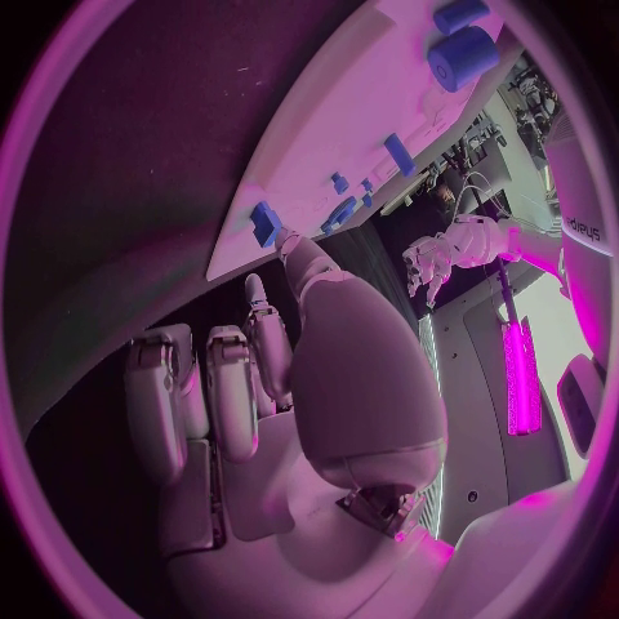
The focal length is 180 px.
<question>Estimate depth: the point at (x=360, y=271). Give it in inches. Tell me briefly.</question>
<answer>Roughly 51 inches.</answer>
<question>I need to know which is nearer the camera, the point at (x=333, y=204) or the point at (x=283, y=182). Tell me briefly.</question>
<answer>Going with the point at (x=283, y=182).</answer>
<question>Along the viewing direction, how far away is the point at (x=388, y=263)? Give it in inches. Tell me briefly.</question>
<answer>I'd estimate 95 inches.</answer>
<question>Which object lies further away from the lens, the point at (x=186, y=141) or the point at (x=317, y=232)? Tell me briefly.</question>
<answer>Farther: the point at (x=317, y=232)</answer>
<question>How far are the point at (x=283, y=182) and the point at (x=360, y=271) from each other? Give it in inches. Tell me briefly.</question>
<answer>Approximately 51 inches.</answer>
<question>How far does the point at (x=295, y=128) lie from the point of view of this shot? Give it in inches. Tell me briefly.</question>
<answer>Estimated at 3 inches.</answer>
